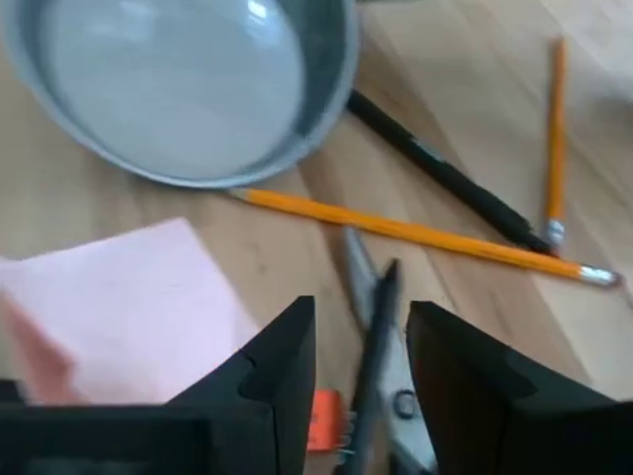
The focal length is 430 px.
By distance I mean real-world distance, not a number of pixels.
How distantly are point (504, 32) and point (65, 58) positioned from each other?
0.265 m

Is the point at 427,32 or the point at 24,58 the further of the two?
the point at 427,32

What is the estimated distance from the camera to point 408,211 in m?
0.206

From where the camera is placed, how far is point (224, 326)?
0.168 m

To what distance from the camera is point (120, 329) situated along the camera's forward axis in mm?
154

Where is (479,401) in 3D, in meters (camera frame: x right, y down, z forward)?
(0.025, 0.025, 0.065)

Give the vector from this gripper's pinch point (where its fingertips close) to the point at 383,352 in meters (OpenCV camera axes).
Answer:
(0.013, 0.027, 0.059)

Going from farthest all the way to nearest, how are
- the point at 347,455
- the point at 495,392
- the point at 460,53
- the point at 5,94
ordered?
the point at 460,53, the point at 5,94, the point at 347,455, the point at 495,392

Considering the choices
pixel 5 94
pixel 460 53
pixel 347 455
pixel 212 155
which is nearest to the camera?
pixel 347 455

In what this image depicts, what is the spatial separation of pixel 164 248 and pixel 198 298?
2.8 cm

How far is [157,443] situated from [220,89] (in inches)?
6.55

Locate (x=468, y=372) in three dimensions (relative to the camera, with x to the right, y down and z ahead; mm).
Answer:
(25, 22, 68)

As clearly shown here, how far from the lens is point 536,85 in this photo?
0.854 ft

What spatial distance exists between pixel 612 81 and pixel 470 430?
289 millimetres

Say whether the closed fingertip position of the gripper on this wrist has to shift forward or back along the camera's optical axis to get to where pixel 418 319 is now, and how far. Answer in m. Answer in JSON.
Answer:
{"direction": "back", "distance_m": 0.018}

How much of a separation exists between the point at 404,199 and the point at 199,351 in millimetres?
117

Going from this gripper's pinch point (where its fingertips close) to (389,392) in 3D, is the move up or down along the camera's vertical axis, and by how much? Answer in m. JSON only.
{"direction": "down", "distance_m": 0.040}

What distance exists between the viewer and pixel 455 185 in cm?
21.1

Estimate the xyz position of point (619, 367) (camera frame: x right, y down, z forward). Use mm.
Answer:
(125, 54, 172)

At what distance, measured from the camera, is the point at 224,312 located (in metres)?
0.171

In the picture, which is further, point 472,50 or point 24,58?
point 472,50

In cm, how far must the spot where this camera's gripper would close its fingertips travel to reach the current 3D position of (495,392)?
5.0

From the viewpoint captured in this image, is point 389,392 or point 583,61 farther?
point 583,61

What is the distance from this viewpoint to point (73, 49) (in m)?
0.162

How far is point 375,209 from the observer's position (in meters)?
0.205

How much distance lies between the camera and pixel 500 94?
0.254 metres

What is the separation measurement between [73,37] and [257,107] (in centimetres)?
7.2
